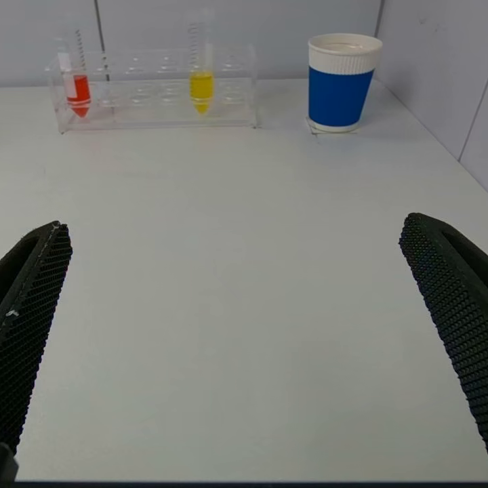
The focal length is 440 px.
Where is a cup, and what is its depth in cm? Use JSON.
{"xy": [344, 53], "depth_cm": 43.9}
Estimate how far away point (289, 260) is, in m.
0.331
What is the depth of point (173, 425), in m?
0.229
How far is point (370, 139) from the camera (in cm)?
48.9
